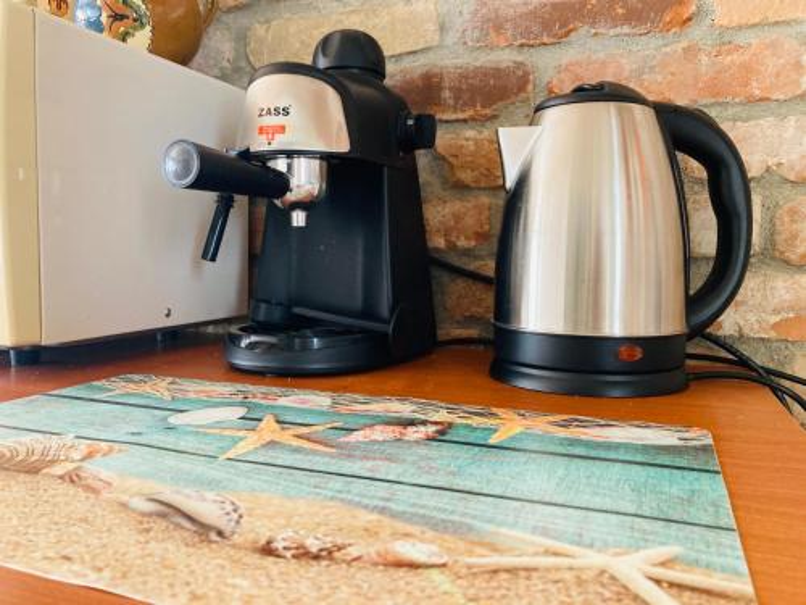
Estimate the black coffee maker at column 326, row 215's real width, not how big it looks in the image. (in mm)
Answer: Looks like 187 mm.
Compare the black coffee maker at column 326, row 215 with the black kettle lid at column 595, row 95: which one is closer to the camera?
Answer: Going with the black kettle lid.
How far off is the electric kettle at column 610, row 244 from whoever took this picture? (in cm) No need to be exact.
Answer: That's 84 cm.
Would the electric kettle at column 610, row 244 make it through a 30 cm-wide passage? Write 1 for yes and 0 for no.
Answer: 1
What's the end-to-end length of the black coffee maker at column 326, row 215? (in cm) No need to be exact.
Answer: It measures roughly 29 cm.
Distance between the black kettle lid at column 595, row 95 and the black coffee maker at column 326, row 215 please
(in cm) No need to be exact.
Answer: My estimate is 28 cm.
